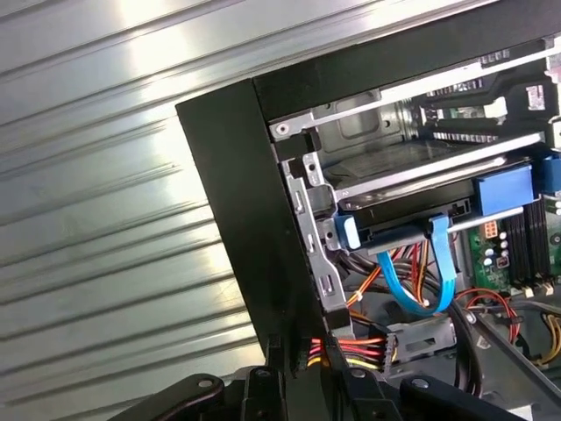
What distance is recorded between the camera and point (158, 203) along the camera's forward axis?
0.338 metres

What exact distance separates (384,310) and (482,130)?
0.703 ft

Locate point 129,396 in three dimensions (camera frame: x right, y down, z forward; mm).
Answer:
(-176, 210, 399)

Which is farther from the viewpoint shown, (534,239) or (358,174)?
(534,239)

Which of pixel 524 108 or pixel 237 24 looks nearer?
pixel 524 108

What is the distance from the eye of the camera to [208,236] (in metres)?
0.347

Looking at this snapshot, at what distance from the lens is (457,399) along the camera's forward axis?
3.59 inches

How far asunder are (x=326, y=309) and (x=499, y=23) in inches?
5.89

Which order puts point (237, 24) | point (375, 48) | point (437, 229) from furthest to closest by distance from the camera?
point (237, 24)
point (437, 229)
point (375, 48)

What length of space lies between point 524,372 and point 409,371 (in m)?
0.114

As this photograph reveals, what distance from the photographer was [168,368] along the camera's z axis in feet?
1.278

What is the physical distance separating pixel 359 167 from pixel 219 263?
0.177 m

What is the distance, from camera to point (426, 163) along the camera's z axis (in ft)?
0.583

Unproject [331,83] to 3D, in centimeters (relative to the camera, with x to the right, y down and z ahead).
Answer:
(2.2, -5.5, 14.6)

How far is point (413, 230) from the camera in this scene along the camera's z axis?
0.606ft

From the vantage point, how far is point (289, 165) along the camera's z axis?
16.2 centimetres

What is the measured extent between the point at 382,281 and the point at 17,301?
386 mm

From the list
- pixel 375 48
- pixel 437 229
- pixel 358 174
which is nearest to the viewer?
pixel 375 48

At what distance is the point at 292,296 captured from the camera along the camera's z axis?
0.172m

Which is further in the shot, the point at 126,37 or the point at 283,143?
the point at 126,37

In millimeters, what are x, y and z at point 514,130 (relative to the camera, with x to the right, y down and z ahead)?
(129, -47, 190)

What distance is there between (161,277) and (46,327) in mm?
144

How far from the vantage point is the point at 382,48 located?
14.2 centimetres
